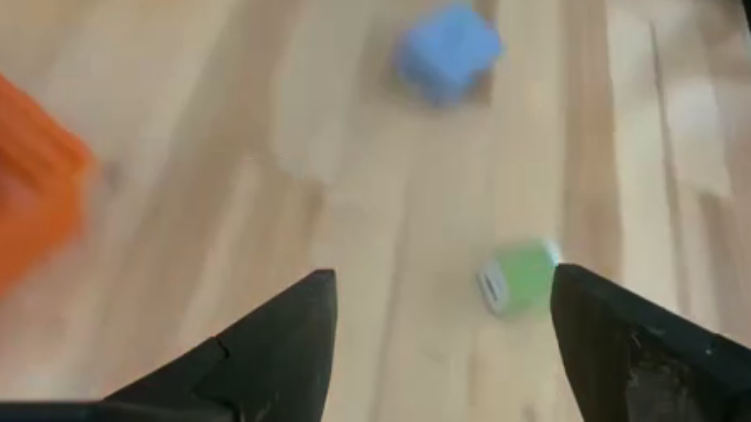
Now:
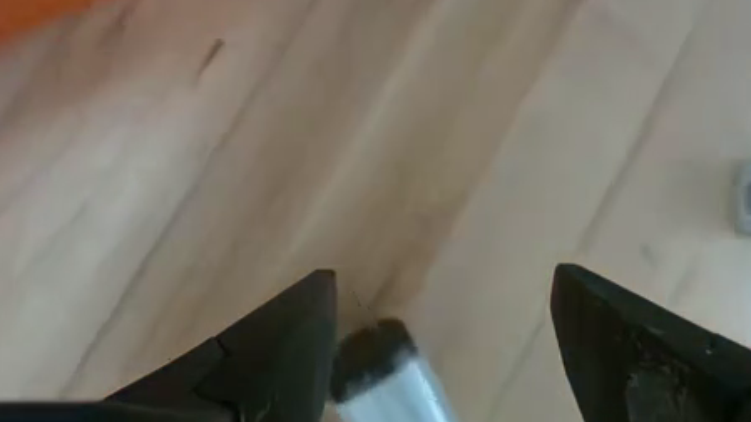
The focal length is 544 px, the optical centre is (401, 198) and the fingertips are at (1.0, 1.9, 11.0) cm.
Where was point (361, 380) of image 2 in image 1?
out of view
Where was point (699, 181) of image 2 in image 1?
[454, 290]
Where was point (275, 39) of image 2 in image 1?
[101, 301]
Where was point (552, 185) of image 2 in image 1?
[342, 329]
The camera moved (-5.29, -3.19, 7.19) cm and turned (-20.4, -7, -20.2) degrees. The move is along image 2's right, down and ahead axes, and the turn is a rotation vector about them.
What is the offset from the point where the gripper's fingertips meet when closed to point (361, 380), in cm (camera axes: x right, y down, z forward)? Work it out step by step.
Match in image 1: out of view, so can't triangulate
Estimated depth ≈ 14.4 cm
Right of the camera = (x − centre x) × depth ÷ focal length = (361 − 401) × 14.4 ÷ 544 = -1.1 cm
Down from the camera = (y − centre y) × depth ÷ focal length = (380 − 198) × 14.4 ÷ 544 = 4.8 cm
Offset = (right, down, depth) − fingertips = (-1.1, 4.8, 14.4) − (1.0, 1.9, 11.0) = (-2.1, 2.9, 3.4) cm
Is that point where the fingertips would close? no
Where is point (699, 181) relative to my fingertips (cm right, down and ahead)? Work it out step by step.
Match in image 1: (454, 290)
Lens distortion: small
Without the rotation = (454, 290) rotated by (20.4, 7, 20.2) degrees = (520, 123)
Disparity in x = 520 − 699 = -179 px
Pixels from centre = 520 − 401 = 119 px
Depth = (focal length × move right − pixels from centre × move ahead) ÷ disparity = (544 × (-5.29) − 119 × 7.19) ÷ (-179) = (-2877.76 − 855.61) ÷ (-179) = -3733.37 ÷ (-179) = 20.9 cm
Right of the camera ≈ 11.6 cm
Down from the camera ≈ -0.6 cm
Offset = (right, down, depth) − fingertips = (11.6, -0.6, 20.9) − (1.0, 1.9, 11.0) = (10.6, -2.5, 9.9) cm
Is that point where the fingertips would close? no
